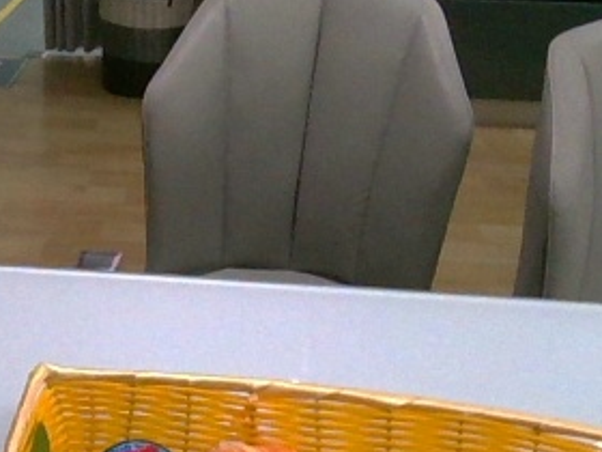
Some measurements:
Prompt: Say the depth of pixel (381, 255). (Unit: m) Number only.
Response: 1.153

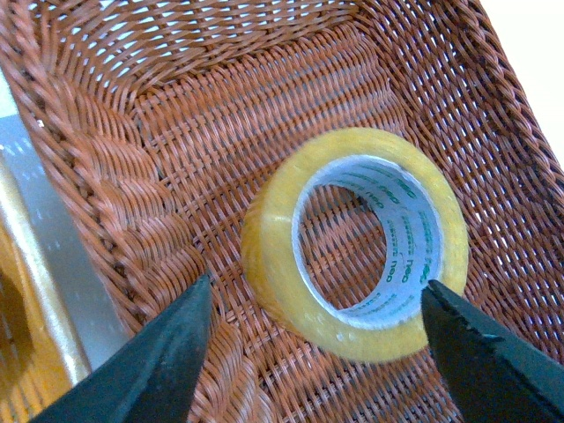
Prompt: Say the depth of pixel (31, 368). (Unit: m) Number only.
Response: 0.162

